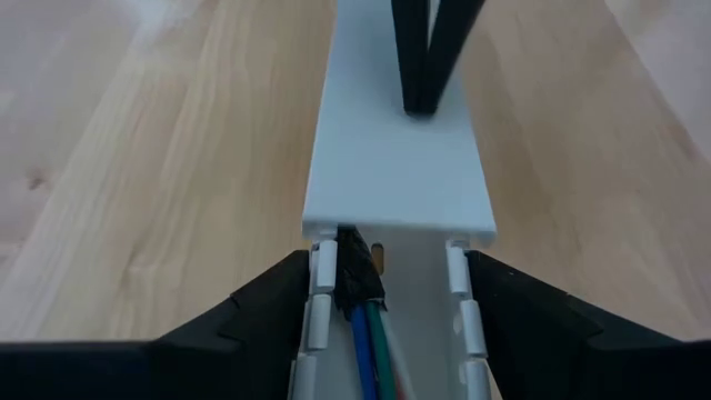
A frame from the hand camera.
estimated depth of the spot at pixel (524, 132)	0.178 metres
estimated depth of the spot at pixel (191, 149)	0.167 metres
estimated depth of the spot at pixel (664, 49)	0.217 metres
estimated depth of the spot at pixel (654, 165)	0.169 metres
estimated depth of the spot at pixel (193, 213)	0.149 metres
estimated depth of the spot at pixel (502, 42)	0.216 metres
